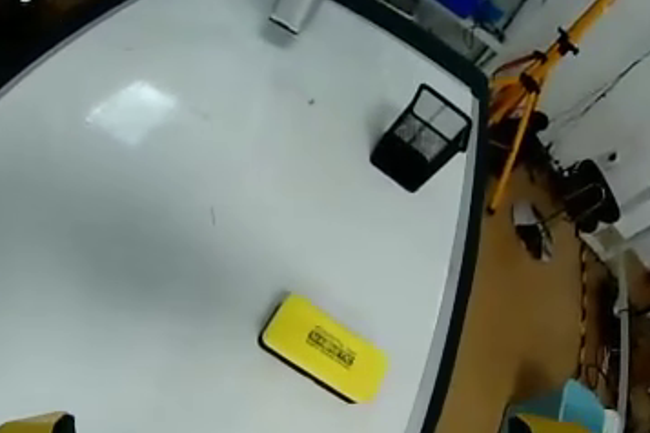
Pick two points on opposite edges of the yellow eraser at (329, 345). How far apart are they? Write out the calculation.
Actual size ≈ 5.2 cm
Edge pixels: (310, 376), (343, 326)
Size in the image = √((343 - 310)² + (376 - 326)²) = 60 px
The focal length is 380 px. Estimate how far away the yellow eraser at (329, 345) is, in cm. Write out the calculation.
Distance = focal length × actual size / size in the image = 380 × 5.2 / 60 = 32.9 cm
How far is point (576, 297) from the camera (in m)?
1.794
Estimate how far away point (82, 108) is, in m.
0.355
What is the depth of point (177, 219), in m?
0.344
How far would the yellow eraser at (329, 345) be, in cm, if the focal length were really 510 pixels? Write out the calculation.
Distance = focal length × actual size / size in the image = 510 × 5.2 / 60 = 44.2 cm
